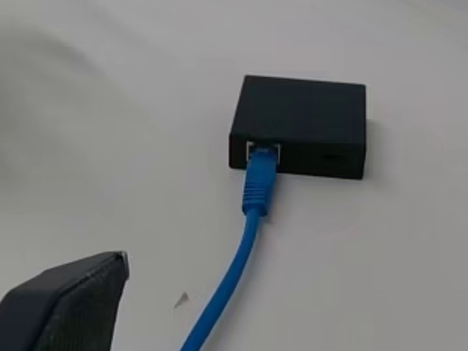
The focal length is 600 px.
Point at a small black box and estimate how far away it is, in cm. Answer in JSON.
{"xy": [315, 121], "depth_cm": 25.2}
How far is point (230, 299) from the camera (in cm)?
20.9
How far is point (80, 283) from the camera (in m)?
0.082
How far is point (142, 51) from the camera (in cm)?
32.1
